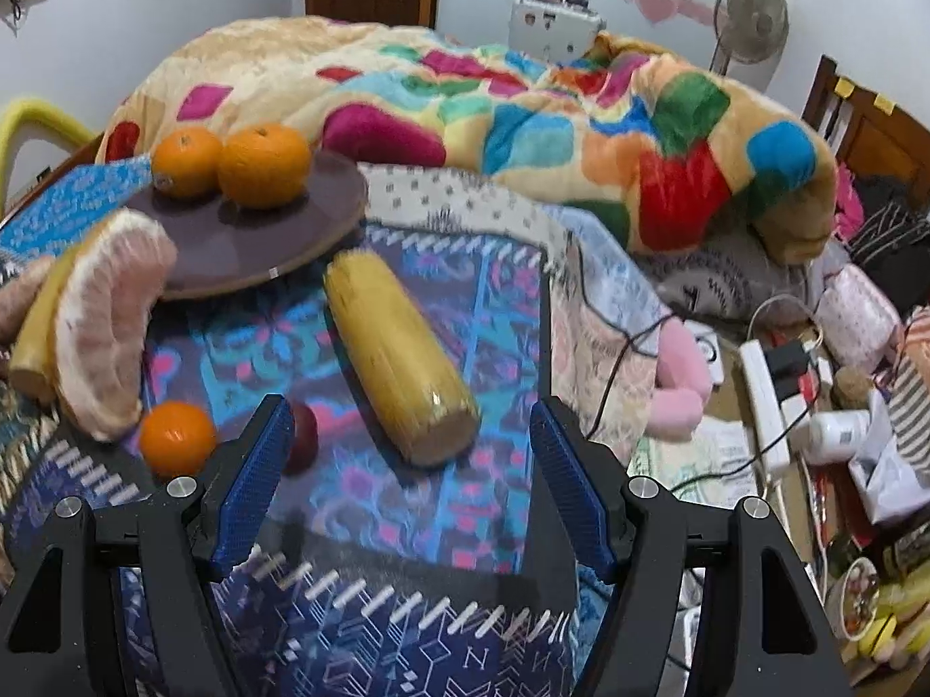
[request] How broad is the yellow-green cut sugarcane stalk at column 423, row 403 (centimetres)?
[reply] about 4 cm
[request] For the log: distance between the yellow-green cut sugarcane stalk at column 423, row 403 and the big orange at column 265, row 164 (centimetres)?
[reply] about 19 cm
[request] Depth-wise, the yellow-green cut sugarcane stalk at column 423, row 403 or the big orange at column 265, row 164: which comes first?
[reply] the yellow-green cut sugarcane stalk
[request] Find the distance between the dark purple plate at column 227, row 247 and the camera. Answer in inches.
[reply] about 10 in
